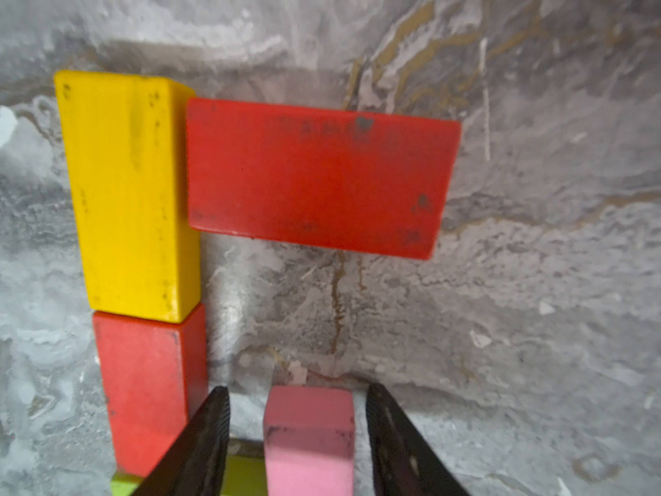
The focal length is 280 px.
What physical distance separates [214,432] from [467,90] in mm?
112

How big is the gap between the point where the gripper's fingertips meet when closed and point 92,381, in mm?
84

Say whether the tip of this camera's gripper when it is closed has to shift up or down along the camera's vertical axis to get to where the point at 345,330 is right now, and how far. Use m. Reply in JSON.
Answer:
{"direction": "up", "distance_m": 0.025}

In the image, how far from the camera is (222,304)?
0.090 m

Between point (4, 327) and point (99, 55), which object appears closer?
point (99, 55)

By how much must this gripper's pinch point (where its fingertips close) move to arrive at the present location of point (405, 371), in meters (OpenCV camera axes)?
(0.035, -0.011, 0.001)

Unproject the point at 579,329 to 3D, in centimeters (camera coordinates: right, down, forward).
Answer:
(7.3, 2.2, 9.1)

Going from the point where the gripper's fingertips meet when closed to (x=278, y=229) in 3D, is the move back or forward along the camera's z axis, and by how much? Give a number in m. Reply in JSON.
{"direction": "back", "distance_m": 0.028}

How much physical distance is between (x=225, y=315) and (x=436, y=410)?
7.9 cm

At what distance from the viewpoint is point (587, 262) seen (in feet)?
0.280

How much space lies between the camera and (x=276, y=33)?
0.068m

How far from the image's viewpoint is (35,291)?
8.9 centimetres

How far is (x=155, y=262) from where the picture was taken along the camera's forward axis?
0.231 feet

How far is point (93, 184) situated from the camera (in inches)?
2.53

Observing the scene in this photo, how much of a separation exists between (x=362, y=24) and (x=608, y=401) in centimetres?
12.8

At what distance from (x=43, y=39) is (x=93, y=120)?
0.111ft

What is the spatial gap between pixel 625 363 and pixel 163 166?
0.465 feet

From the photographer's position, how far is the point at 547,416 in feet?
0.331

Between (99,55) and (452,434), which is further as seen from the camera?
(452,434)

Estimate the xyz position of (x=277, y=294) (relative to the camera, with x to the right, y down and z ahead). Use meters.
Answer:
(-0.018, 0.014, 0.088)

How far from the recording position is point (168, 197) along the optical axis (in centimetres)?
6.5

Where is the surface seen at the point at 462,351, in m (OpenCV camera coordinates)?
(0.041, 0.031, 0.094)

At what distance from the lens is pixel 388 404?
85mm

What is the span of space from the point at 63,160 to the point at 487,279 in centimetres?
13.2

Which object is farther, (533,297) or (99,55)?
(533,297)
